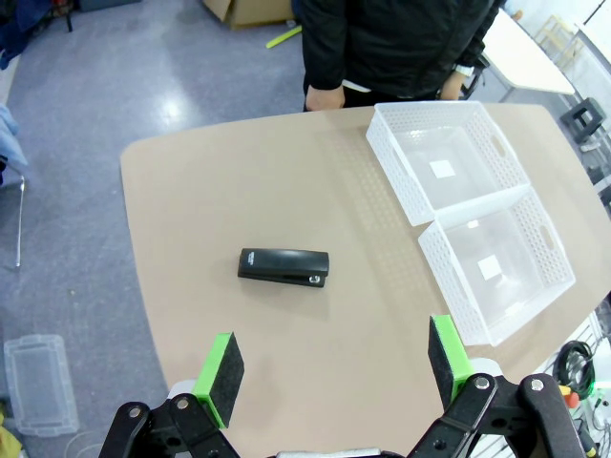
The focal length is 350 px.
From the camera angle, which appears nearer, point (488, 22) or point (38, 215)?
point (488, 22)

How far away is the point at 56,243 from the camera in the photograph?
4.005ft

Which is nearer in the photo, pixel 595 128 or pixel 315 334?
pixel 315 334

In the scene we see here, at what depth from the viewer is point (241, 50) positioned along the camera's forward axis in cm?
192.6

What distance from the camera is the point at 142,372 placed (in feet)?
3.688

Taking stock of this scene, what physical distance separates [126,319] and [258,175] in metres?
0.998

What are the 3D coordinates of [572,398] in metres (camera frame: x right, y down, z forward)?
(0.593, 0.366, 0.546)

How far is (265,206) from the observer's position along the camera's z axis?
1.673 feet

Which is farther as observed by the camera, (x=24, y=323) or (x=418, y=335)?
(x=24, y=323)

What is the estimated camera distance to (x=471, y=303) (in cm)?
44.7

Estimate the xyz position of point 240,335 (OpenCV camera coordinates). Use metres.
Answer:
(-0.085, 0.129, 0.427)

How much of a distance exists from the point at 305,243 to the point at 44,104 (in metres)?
1.920

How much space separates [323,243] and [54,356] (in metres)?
1.228

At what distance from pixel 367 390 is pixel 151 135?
1.563 metres

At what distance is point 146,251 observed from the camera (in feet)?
1.440

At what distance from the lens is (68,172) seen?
135.8cm

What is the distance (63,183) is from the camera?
52.30 inches
